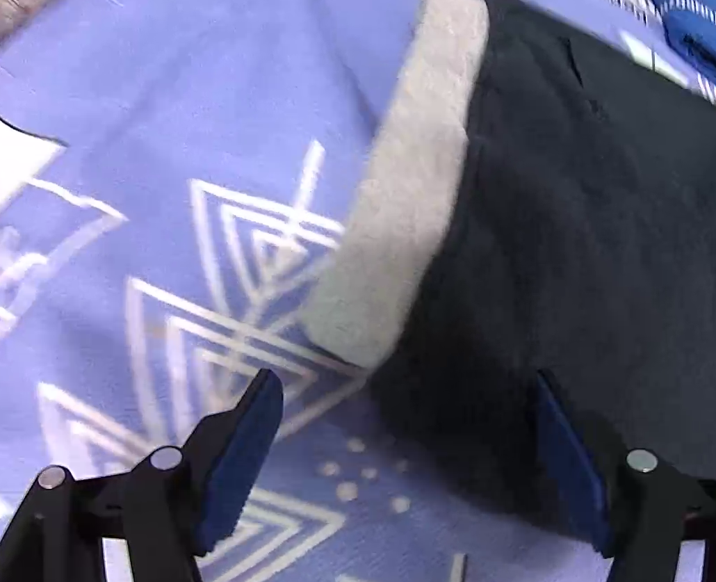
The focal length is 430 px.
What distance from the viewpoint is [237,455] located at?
86 millimetres

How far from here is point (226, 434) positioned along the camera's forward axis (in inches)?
3.39

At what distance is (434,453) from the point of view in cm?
12.7

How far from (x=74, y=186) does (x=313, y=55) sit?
0.437 ft

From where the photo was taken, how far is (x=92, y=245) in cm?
14.3

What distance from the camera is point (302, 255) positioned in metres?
0.158

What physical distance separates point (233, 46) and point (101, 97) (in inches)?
2.86

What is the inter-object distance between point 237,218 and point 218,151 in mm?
35

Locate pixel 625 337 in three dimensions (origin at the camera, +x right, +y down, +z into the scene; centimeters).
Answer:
(9.9, 1.9, 13.7)

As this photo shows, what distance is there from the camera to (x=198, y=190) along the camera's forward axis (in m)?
0.161

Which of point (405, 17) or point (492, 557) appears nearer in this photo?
point (492, 557)

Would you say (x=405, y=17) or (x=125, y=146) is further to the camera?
(x=405, y=17)

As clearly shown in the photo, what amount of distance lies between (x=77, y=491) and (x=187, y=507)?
0.028 meters

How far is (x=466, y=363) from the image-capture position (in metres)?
0.134

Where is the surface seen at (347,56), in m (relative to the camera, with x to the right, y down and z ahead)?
(-0.008, -0.123, 0.202)

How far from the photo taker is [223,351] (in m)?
0.138

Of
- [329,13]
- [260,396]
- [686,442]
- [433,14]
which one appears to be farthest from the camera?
[329,13]

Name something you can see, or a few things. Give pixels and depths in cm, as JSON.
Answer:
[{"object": "purple patterned sheet", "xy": [125, 101], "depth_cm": 16.8}]
